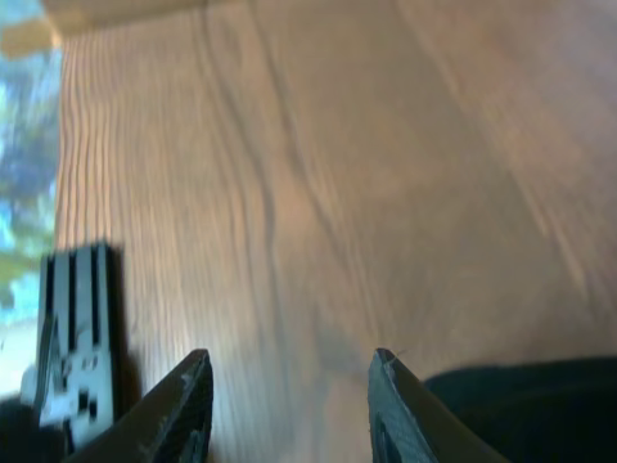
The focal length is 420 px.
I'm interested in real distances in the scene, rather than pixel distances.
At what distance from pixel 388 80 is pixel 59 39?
451 millimetres

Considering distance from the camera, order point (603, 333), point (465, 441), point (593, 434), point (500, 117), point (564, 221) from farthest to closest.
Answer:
point (500, 117) > point (564, 221) > point (603, 333) > point (593, 434) > point (465, 441)

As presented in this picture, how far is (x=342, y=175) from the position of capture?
0.43 meters

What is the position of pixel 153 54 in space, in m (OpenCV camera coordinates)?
(-0.201, -0.229, 0.530)

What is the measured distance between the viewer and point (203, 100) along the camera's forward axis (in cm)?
48.6

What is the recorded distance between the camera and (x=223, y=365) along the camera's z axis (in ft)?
1.11

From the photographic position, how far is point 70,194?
0.43m

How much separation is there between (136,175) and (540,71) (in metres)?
0.47

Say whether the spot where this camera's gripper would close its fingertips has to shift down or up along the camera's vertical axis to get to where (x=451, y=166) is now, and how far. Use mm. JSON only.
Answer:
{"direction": "up", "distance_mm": 100}

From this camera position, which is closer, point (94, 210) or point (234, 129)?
point (94, 210)

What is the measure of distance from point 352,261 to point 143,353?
0.649 ft

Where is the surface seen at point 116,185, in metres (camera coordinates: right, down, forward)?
(-0.203, -0.048, 0.432)

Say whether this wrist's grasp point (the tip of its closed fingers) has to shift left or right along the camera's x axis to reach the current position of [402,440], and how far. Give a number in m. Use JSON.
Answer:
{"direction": "right", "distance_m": 0.021}

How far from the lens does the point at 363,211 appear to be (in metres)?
0.41

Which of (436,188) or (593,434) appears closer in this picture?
(593,434)

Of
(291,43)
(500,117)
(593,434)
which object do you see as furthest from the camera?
(291,43)

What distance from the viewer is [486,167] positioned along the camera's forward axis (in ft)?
1.40

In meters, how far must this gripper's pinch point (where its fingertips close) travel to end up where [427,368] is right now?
0.27

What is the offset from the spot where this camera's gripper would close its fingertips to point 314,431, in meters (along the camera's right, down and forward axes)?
(0.008, 0.116, 0.220)

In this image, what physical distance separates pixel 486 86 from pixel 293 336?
356mm

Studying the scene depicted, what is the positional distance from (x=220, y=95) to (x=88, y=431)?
1.202 ft

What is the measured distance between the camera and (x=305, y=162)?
437mm

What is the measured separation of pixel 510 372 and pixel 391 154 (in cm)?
23.0

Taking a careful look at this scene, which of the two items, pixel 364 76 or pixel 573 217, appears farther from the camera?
pixel 364 76

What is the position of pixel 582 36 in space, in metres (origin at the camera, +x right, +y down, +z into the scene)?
(0.333, -0.237, 0.515)

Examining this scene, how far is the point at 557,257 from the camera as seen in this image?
1.234 ft

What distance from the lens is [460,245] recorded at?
385 mm
